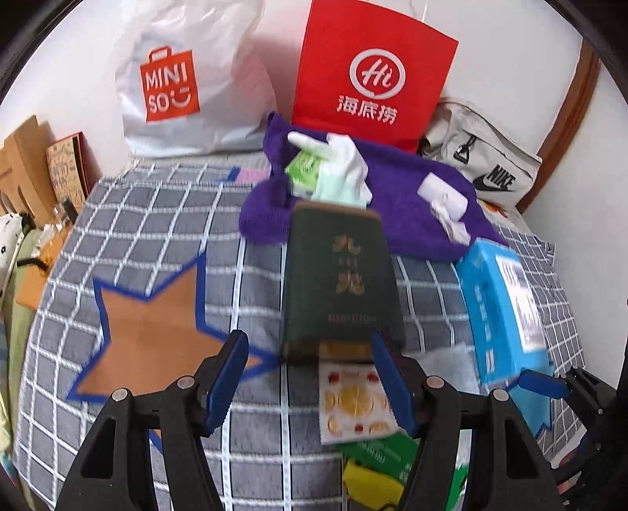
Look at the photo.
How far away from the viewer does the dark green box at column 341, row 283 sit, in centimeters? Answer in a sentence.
The depth of the dark green box at column 341, row 283 is 15.2 cm.
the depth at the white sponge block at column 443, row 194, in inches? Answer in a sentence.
Relative to the camera, the white sponge block at column 443, row 194 sits at a depth of 12.4 in.
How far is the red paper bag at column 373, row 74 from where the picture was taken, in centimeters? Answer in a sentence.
The red paper bag at column 373, row 74 appears at a camera distance of 25.4 cm.
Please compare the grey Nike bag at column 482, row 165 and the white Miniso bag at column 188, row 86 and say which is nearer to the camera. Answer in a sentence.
Out of the grey Nike bag at column 482, row 165 and the white Miniso bag at column 188, row 86, closest to the camera is the white Miniso bag.
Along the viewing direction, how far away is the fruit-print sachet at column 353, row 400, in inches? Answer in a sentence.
In this image, the depth of the fruit-print sachet at column 353, row 400 is roughly 6.2 in.
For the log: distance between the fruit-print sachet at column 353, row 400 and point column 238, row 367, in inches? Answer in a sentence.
Going straight from the fruit-print sachet at column 353, row 400 to point column 238, row 367 covers 4.1 in.
